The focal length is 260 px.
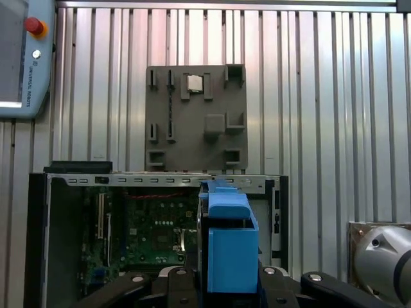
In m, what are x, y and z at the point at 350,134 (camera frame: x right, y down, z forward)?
(0.311, -0.047, 0.538)

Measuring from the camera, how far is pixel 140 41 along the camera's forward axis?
541 mm

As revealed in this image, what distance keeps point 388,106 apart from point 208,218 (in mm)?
599

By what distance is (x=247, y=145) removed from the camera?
0.531 metres

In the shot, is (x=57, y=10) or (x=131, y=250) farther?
(x=57, y=10)

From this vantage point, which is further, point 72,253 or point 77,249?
point 77,249

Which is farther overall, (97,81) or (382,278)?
(97,81)

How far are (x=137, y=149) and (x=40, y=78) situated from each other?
0.762 feet

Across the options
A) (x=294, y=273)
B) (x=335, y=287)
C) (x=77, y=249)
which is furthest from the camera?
(x=294, y=273)

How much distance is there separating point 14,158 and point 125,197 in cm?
25.2

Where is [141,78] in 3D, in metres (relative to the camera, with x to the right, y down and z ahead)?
(-0.132, -0.165, 0.536)

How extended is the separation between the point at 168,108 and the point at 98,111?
149 millimetres

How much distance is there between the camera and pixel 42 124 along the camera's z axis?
528 mm

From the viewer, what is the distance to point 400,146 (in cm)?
53.8

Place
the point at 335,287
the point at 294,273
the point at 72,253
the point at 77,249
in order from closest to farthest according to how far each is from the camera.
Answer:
the point at 335,287, the point at 72,253, the point at 77,249, the point at 294,273

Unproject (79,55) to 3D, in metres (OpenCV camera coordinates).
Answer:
(-0.264, -0.216, 0.537)

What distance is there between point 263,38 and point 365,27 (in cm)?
22.7

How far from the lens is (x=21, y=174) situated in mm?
521

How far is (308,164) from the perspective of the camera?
1.746 feet

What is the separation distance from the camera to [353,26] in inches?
21.73

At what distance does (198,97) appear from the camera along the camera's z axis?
20.72 inches

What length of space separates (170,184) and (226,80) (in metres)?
0.249

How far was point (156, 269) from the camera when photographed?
0.491 m
